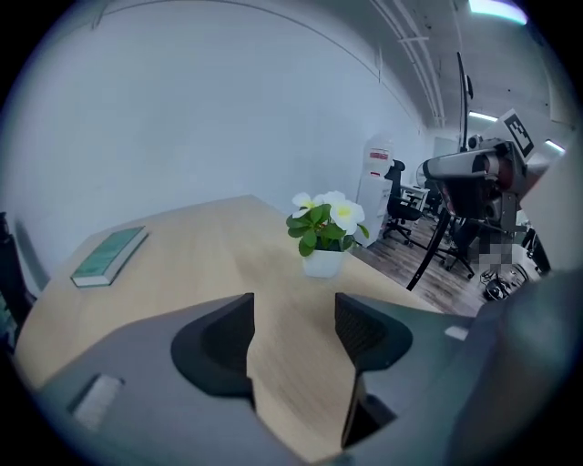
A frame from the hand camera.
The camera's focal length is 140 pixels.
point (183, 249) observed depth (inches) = 11.3
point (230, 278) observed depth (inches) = 8.9
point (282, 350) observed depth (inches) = 5.1
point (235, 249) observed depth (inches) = 12.0
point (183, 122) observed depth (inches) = 17.7
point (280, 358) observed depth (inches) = 4.8
